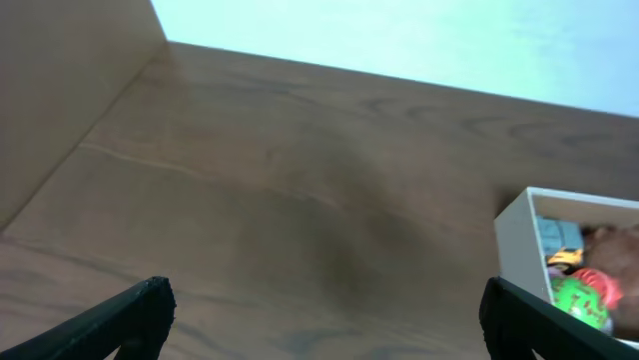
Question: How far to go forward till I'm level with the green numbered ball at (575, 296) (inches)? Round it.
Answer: About 8 inches, forward only.

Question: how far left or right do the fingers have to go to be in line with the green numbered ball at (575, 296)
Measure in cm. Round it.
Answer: 29 centimetres right, roughly.

